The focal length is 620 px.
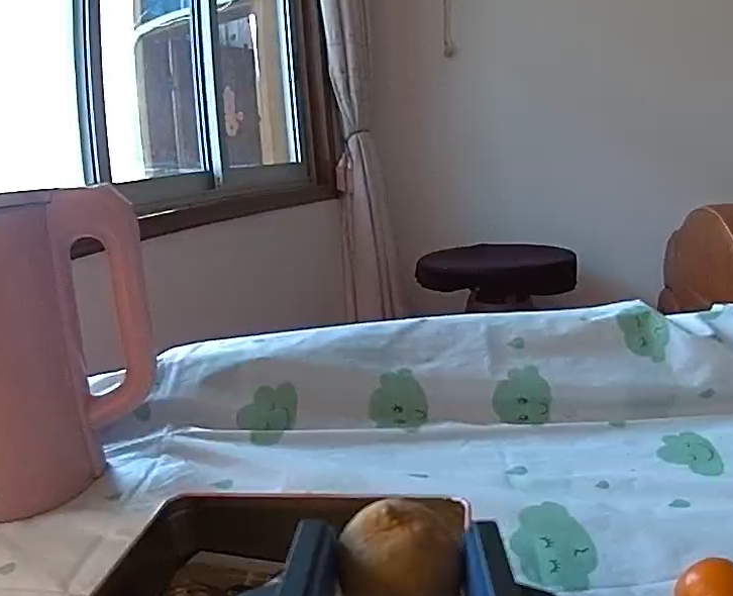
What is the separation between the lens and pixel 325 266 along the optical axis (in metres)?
2.379

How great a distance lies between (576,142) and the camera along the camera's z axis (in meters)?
2.406

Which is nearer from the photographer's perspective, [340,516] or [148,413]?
[340,516]

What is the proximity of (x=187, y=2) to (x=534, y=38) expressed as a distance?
4.598 ft

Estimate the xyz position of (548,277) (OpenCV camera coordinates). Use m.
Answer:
(0.630, -0.081, 2.086)

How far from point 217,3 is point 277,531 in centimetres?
194.2

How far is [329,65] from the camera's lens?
2301mm

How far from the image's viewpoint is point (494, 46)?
244.2 centimetres

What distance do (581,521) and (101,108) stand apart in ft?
4.887

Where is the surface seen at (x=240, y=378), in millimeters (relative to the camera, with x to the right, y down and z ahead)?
(-97, 61, 468)

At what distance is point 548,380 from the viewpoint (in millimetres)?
443

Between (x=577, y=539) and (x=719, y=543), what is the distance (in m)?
0.077

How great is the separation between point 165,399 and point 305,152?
201.8 centimetres

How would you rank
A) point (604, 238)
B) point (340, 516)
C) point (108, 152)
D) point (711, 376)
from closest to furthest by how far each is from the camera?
1. point (340, 516)
2. point (711, 376)
3. point (108, 152)
4. point (604, 238)

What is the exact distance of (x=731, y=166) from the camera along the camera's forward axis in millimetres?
2181

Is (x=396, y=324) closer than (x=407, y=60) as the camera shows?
Yes

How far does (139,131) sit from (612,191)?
1.811 metres

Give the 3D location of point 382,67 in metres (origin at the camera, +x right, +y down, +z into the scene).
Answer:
(0.060, -1.030, 2.615)

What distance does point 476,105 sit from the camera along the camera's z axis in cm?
251.9

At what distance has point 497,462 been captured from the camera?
1.234 ft

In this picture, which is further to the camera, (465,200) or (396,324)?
(465,200)

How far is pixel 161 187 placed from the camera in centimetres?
164.2

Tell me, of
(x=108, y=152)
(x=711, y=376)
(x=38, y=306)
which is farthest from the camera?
(x=108, y=152)
